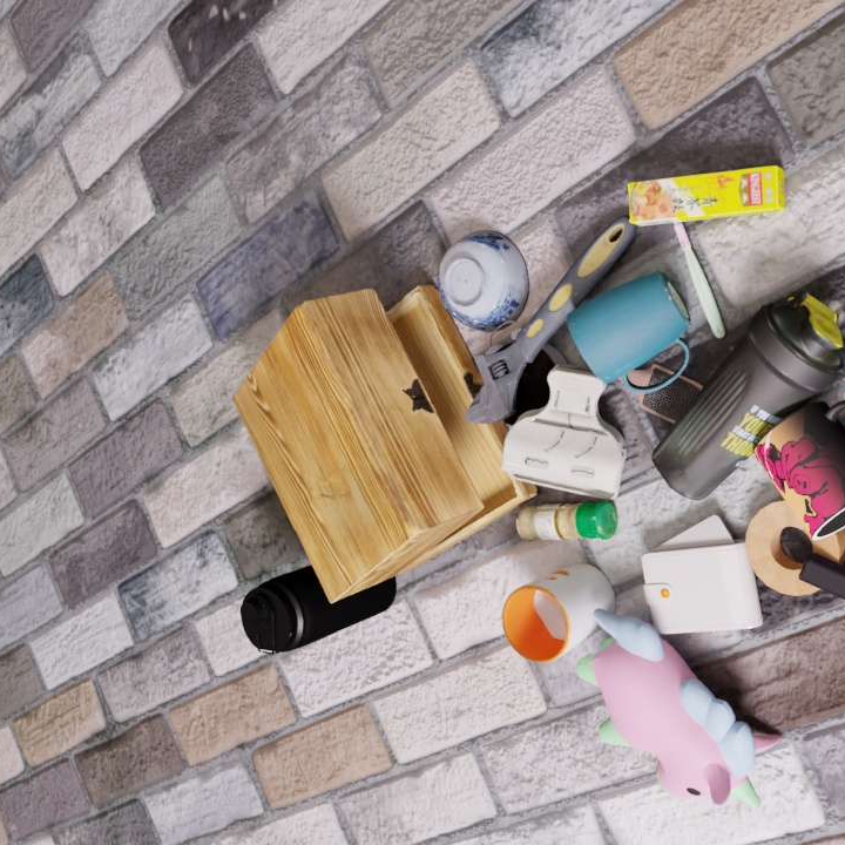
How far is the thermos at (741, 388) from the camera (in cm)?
101.7
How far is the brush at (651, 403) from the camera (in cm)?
111.1
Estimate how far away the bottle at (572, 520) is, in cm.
116.5
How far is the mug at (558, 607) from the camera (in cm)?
114.7
